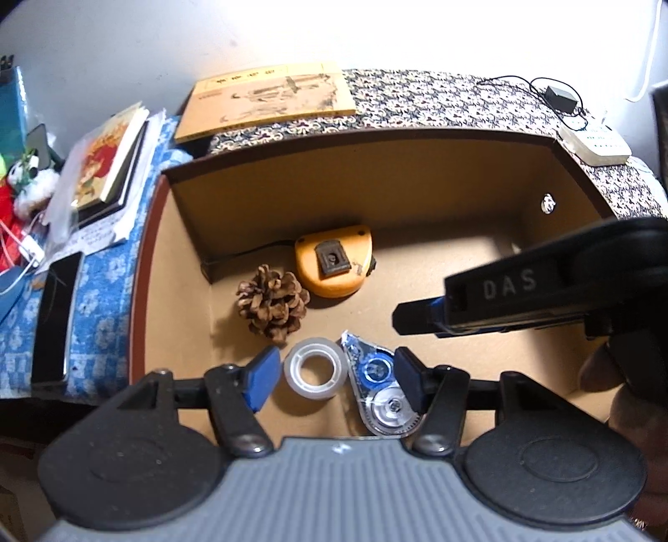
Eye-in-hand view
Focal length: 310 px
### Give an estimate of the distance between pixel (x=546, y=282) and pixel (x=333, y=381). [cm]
15.7

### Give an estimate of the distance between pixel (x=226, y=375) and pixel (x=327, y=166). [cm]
15.6

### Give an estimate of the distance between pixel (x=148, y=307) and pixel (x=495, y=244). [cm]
28.6

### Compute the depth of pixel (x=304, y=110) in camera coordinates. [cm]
36.2

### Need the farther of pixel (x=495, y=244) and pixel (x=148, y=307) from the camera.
pixel (x=495, y=244)

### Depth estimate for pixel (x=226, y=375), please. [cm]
9.1

